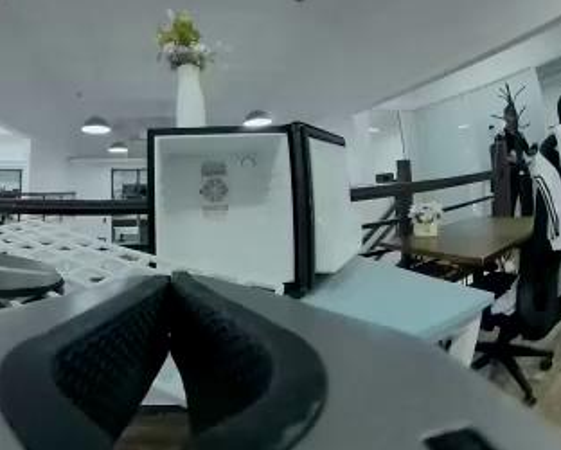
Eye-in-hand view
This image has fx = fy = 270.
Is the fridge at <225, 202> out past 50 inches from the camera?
no
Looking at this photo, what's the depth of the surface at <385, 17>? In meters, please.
3.441 meters
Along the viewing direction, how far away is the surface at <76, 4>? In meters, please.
1.818 meters
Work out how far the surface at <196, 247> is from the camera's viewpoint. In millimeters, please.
900 millimeters
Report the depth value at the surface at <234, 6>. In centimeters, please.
273.1 centimeters
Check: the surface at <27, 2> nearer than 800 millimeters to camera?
no
